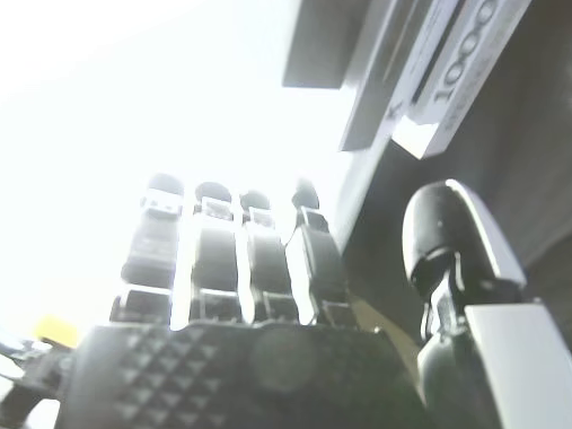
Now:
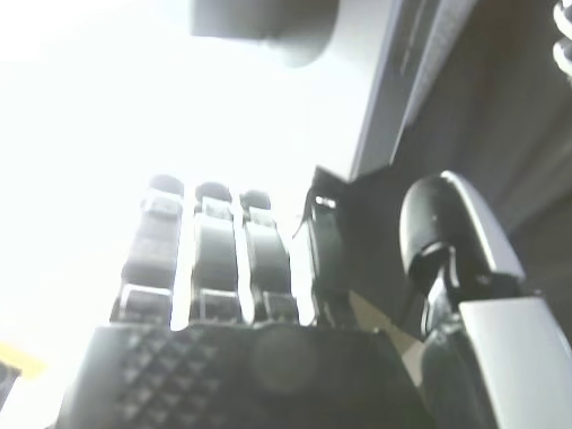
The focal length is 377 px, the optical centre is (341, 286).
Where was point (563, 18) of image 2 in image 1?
out of view
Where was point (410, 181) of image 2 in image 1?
hidden
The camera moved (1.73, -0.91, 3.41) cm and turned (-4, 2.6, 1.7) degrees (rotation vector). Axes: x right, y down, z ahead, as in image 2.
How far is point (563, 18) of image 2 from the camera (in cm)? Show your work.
Match in image 1: out of view, so can't triangulate
Depth ≈ 30.4 cm
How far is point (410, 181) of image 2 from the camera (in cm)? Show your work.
Match in image 1: hidden, so can't triangulate
Depth ≈ 124.1 cm
